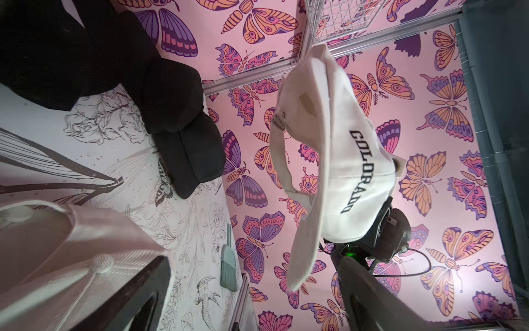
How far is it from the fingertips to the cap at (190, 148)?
The separation between the fingertips and the cap at (190, 148) measures 38.5 cm.

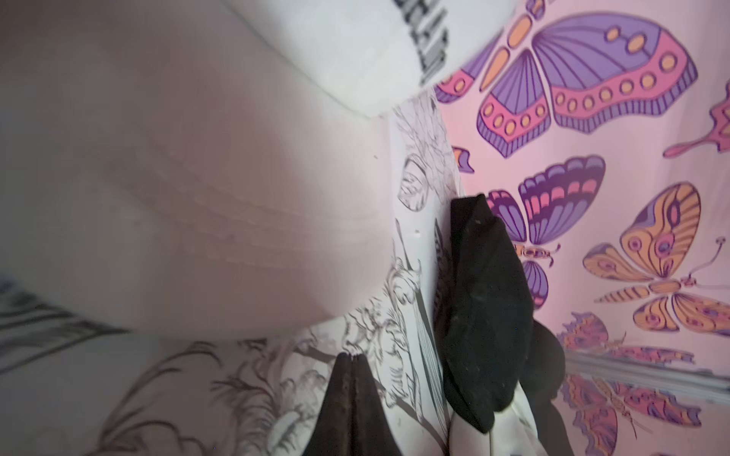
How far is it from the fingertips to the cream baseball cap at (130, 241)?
The separation between the fingertips and the cream baseball cap at (130, 241) measures 7.9 cm.

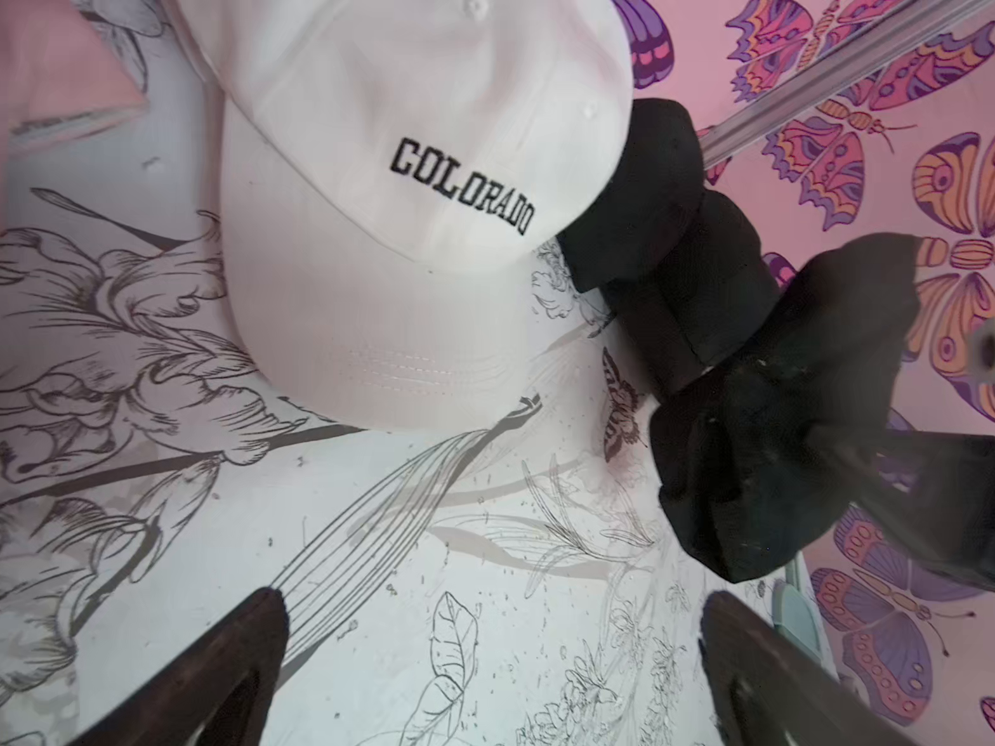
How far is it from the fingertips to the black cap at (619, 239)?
The separation between the fingertips and the black cap at (619, 239) measures 29.6 cm.

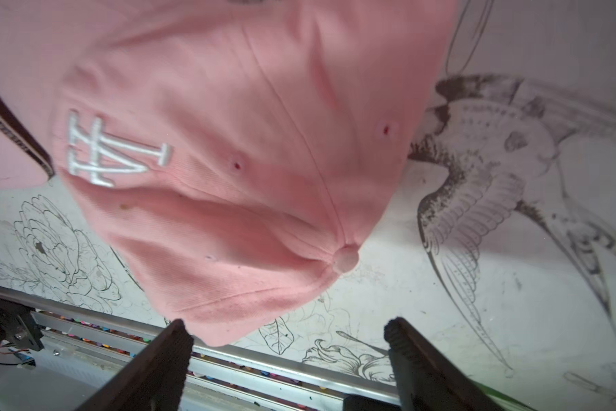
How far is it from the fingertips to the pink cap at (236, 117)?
The separation between the fingertips and the pink cap at (236, 117) measures 8.3 cm.

